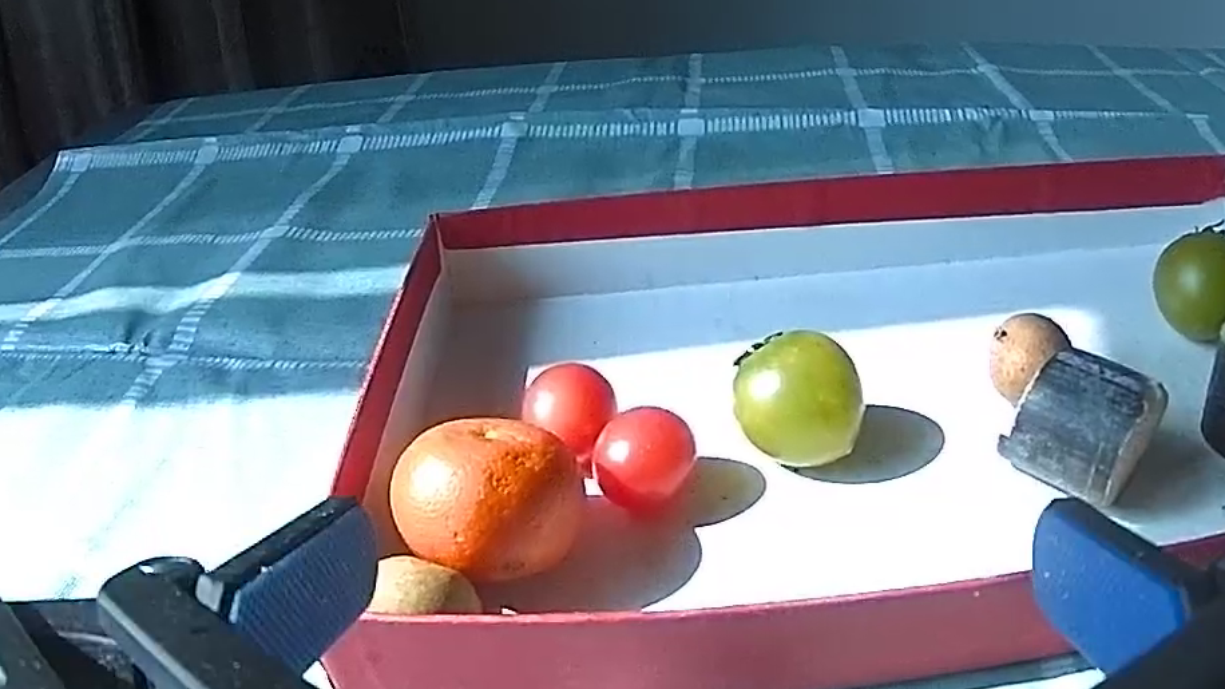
Prompt: Picture a shutter sliding up over the image from the bottom. Which gets covered first: the darker green tomato near (1202, 281) or the pale green tomato near (797, 399)?
[A] the darker green tomato
[B] the pale green tomato
Response: B

Prompt: Trimming one side off the image so that the small brown fruit near (423, 589) stays in, which side goes, the left or right?
[A] right
[B] left
Response: A

Prompt: Counting objects from the left edge of the photo, would the orange near (487, 499) be counted before the darker green tomato near (1202, 281)?
[A] no
[B] yes
Response: B

Prompt: Want the pale green tomato near (797, 399) farther from the image centre? Push it from which side, left or right?
[A] right
[B] left
Response: B

Prompt: If the orange near (487, 499) is nudged a bit to the right in the camera view, does the horizontal gap between it and the pale green tomato near (797, 399) shrink?
[A] no
[B] yes
Response: B

